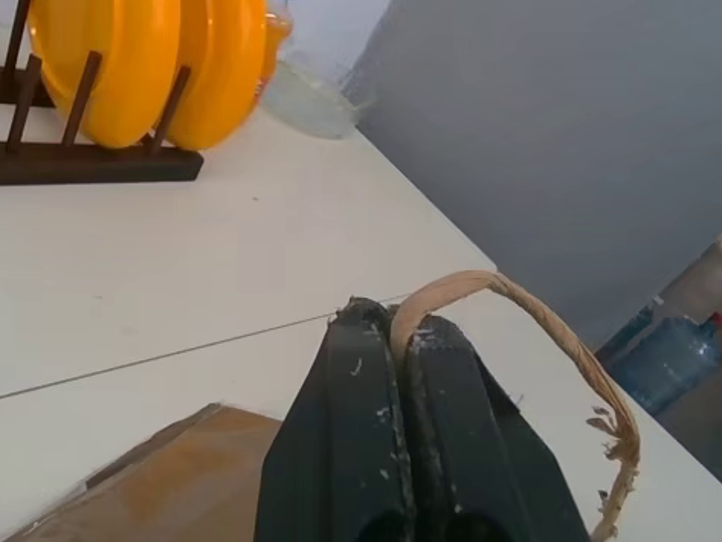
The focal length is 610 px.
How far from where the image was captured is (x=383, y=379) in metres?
0.07

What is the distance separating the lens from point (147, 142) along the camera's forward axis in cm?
46.6

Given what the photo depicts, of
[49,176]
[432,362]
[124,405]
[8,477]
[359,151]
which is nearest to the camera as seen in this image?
[432,362]

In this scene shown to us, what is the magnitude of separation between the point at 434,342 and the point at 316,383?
0.02 meters

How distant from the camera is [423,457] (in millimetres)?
65

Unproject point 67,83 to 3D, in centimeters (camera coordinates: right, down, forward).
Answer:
(-20.2, -13.0, 40.6)

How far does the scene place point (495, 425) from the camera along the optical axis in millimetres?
67

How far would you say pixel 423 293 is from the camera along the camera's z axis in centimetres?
10.0

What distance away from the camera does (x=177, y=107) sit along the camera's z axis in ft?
1.44

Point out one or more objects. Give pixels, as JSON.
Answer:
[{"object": "thin tan string handle", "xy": [565, 336]}]

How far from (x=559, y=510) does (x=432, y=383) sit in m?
0.02

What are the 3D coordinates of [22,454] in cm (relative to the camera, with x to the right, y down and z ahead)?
(-14.8, 8.0, 25.5)

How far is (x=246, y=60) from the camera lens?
39.2cm

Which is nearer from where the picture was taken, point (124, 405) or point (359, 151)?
point (124, 405)

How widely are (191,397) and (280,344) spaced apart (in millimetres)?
86

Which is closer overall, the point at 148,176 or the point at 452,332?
the point at 452,332

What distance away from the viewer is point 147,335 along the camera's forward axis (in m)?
0.35

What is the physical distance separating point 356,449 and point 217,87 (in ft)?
1.26
